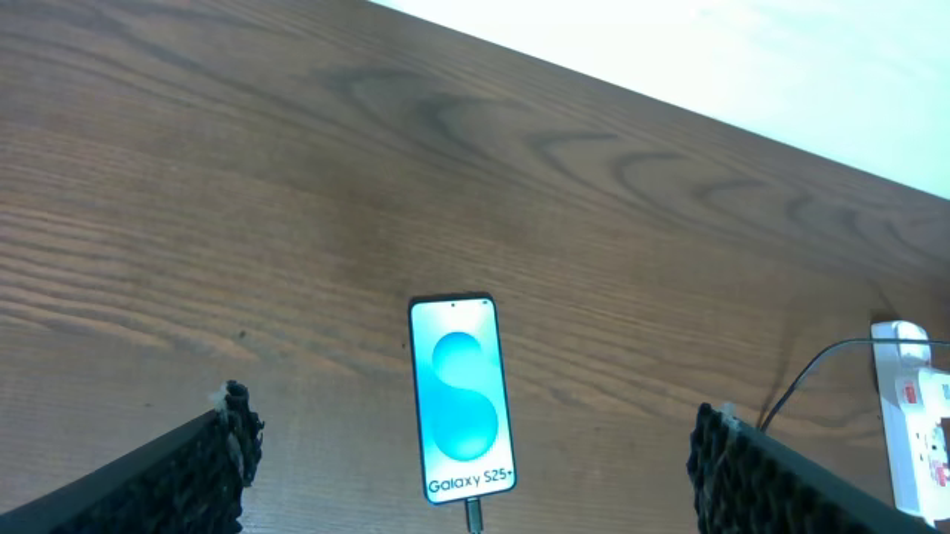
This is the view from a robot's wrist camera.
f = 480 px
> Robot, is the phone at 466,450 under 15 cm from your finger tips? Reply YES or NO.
NO
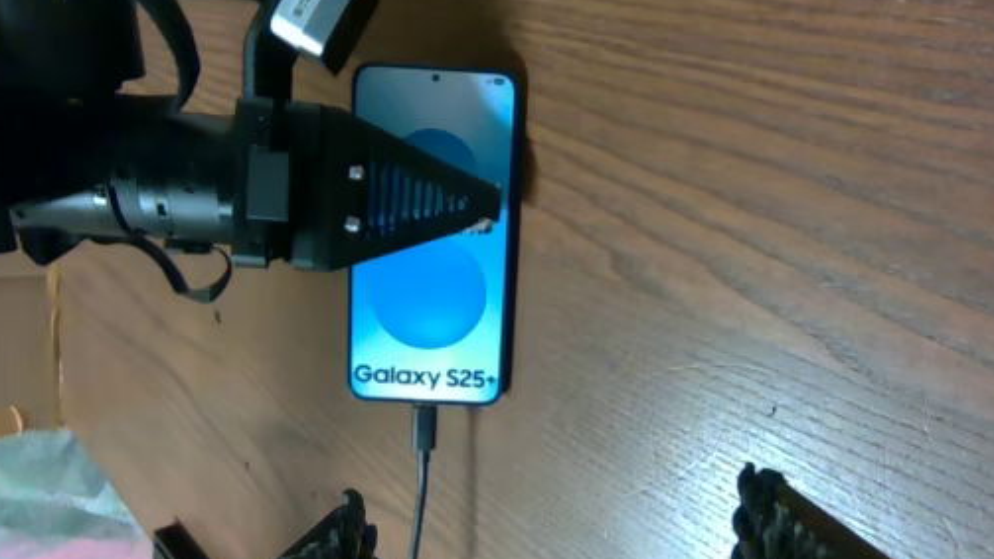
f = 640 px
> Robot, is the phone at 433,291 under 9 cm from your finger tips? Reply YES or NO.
NO
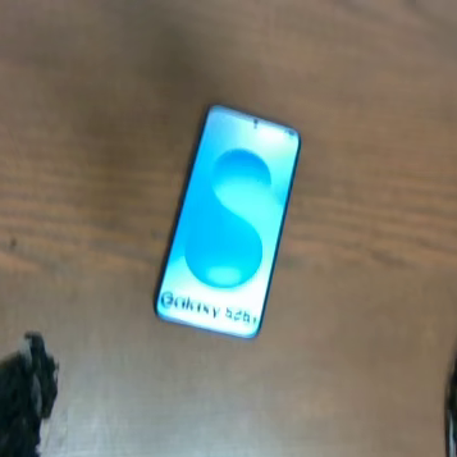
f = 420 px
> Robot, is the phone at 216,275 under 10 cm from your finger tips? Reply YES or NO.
NO
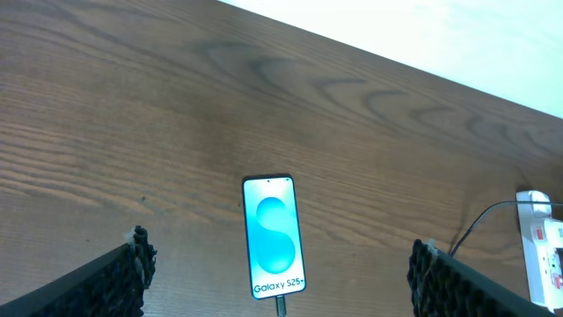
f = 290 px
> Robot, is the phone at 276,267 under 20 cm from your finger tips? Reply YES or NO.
NO
